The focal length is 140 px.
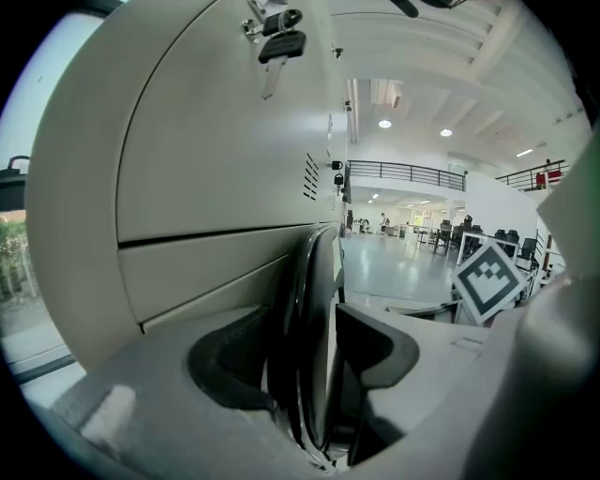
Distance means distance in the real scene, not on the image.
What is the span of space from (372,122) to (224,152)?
7.417 metres

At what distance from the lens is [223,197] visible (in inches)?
2.63

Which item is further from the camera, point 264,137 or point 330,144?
point 330,144

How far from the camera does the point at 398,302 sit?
1102mm

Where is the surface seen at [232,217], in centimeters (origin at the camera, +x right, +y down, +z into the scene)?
(-4.0, -1.0, 7.5)

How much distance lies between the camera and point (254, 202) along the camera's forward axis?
0.301ft

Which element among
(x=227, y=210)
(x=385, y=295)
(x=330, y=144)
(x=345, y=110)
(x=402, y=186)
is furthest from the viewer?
(x=402, y=186)

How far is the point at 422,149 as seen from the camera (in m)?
4.282

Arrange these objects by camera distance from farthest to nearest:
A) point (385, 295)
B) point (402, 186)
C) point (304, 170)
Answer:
point (402, 186), point (385, 295), point (304, 170)

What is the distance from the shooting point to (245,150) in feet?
0.242

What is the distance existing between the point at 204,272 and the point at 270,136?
10.3cm

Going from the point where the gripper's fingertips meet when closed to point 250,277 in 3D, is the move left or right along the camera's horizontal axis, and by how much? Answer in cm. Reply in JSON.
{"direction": "left", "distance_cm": 4.5}

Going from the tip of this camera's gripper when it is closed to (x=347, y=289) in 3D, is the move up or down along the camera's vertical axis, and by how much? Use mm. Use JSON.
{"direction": "down", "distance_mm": 478}

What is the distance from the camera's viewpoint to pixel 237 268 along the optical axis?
84mm

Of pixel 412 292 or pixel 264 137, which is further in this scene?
pixel 412 292

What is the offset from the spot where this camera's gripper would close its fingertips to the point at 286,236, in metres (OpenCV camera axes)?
(-0.024, -0.052, 0.039)

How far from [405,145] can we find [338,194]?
6.800m

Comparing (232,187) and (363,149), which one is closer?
(232,187)

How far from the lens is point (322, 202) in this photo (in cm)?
29.9

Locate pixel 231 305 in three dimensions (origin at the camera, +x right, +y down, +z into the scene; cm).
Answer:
(-4.6, 4.5, 8.0)

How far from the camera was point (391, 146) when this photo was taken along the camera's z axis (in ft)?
15.706

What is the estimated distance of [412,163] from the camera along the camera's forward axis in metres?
4.620

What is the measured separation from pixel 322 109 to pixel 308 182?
0.563 ft

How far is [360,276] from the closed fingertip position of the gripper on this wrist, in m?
1.748

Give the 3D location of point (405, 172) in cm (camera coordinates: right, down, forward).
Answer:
(437.1, -267.1, 487.3)

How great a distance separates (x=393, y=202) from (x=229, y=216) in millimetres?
6942

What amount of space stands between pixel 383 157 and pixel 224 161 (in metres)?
6.879
